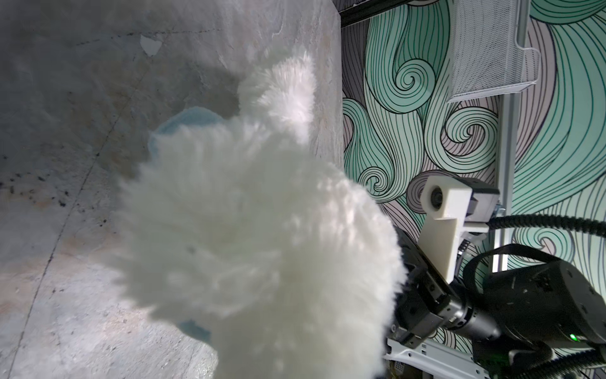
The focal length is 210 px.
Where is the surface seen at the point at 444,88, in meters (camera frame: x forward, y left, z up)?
(0.610, -0.420, 0.285)

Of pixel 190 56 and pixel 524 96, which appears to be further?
pixel 524 96

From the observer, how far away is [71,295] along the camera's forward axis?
0.488 feet

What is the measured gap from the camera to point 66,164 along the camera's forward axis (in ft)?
0.48

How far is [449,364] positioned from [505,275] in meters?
0.29

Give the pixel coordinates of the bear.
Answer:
[245, 229]

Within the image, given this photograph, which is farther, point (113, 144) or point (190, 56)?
point (190, 56)

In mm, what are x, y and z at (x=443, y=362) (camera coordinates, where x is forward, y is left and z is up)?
(386, -266, -286)

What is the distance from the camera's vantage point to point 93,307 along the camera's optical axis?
15.9cm

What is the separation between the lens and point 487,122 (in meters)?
0.57

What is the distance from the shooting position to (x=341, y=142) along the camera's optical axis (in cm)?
65.6

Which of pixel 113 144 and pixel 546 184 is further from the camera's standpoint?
pixel 546 184

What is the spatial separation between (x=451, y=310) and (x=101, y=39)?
341mm

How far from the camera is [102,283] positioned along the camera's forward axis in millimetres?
164

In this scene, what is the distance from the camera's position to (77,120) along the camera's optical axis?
0.15 metres

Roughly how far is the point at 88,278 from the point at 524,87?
823 millimetres

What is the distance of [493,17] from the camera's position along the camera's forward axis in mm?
505

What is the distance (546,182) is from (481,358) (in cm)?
56.3
